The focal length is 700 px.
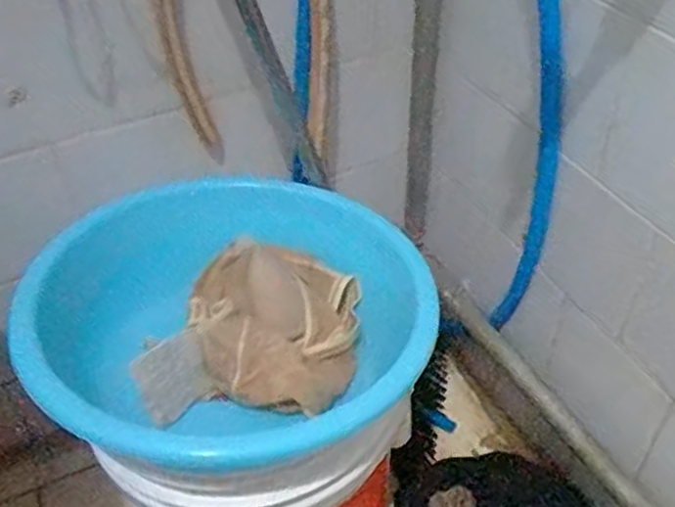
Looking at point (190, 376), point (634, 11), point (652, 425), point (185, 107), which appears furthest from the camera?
point (185, 107)

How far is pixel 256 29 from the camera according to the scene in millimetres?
722

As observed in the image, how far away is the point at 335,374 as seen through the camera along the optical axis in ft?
2.083

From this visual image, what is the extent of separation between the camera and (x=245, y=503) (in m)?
0.554

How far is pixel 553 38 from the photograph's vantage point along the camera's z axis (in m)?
0.609

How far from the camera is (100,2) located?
65.5 centimetres

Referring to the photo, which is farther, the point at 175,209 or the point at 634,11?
the point at 175,209

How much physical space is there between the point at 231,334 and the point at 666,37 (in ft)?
1.400

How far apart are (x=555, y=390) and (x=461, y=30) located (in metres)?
0.410

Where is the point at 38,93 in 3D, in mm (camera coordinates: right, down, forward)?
(-291, -156, 682)

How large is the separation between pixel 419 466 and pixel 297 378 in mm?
350

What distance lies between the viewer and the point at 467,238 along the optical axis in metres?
0.878

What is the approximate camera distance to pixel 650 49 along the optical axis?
53.6 cm

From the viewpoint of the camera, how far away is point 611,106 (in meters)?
0.584

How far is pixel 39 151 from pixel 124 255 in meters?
0.154

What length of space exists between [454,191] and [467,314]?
0.162m

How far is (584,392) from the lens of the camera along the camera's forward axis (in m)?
0.755

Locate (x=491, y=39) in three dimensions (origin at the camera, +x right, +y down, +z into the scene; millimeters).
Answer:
(163, -226, 740)

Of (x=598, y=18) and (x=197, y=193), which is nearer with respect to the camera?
(x=598, y=18)

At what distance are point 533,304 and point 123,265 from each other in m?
0.449

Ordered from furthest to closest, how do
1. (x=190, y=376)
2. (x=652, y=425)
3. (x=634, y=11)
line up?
1. (x=652, y=425)
2. (x=190, y=376)
3. (x=634, y=11)

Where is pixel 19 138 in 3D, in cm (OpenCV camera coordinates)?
(-31.3, -11.3, 69.0)

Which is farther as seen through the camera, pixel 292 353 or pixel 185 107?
pixel 185 107
